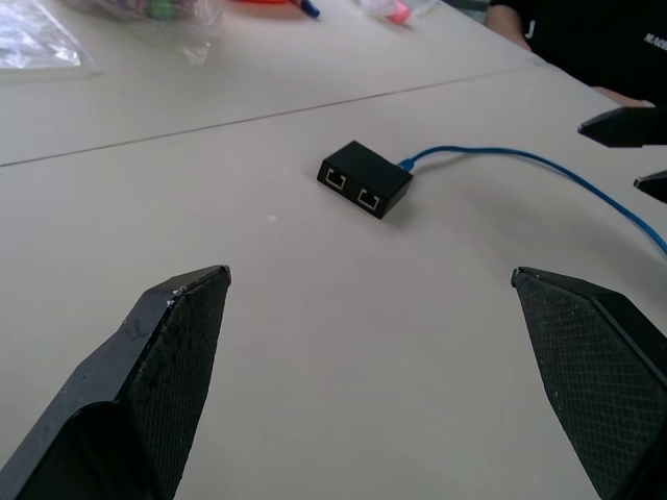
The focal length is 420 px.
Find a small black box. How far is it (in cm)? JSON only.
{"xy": [373, 182], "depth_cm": 28.0}
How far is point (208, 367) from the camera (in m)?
0.09
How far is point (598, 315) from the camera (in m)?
0.07
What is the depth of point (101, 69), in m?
0.30
